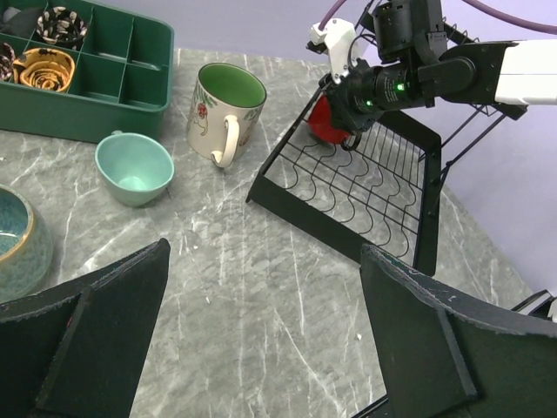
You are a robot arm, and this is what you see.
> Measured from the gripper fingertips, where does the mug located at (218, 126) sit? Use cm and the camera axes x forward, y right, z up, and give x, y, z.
(33.6, -7.9, 13.8)
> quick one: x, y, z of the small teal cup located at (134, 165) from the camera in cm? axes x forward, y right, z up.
(45.1, -19.0, 6.1)
